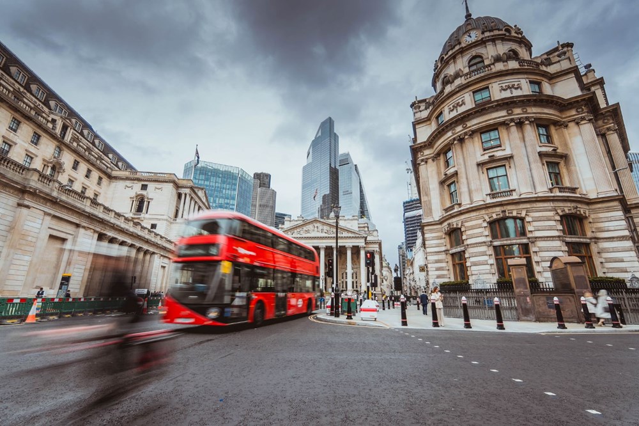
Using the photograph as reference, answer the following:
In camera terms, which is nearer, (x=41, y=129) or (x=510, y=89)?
(x=510, y=89)

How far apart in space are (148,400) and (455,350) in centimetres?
637

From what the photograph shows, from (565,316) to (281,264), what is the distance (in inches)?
552

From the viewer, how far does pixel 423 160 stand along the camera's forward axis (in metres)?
26.8

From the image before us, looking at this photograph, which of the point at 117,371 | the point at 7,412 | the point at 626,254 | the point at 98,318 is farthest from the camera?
the point at 626,254

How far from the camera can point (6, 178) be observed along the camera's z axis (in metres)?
14.6

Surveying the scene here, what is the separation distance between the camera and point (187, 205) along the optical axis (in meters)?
44.2

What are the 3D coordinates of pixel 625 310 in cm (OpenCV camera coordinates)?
(1423, 454, 1256)

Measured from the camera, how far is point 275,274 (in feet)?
41.4

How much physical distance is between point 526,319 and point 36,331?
21593 millimetres

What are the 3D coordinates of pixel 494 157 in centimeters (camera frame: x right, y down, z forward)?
(1328, -425, 2050)

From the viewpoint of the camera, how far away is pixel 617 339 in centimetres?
857

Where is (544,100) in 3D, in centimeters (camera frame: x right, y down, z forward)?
(1746, -872, 2098)

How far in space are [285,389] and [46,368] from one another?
4321 mm

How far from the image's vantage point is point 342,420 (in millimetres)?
2688

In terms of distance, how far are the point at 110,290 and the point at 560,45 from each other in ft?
118

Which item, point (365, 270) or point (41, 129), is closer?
point (41, 129)

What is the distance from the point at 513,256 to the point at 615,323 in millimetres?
7344

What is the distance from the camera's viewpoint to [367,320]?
14.0m

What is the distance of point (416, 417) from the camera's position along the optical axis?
277 cm

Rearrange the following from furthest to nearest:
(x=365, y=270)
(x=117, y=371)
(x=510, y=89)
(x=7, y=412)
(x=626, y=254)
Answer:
(x=365, y=270) > (x=510, y=89) > (x=626, y=254) > (x=117, y=371) > (x=7, y=412)

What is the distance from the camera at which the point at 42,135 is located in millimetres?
26578

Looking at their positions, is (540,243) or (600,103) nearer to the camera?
(540,243)
